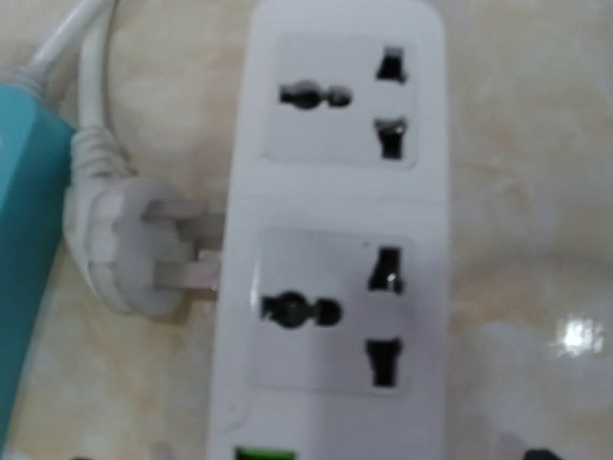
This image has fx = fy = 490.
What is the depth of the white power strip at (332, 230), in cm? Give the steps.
Actual span ≈ 4.8 cm
Edges: (226, 228), (447, 233)
Span in the image = √((447 - 226)² + (233 - 228)²) = 221 px
Distance from the camera = focal length × actual span / span in the image = 490 × 4.8 / 221 = 10.6 cm
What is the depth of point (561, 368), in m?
0.12
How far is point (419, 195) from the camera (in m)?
0.10
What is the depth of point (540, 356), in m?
0.12
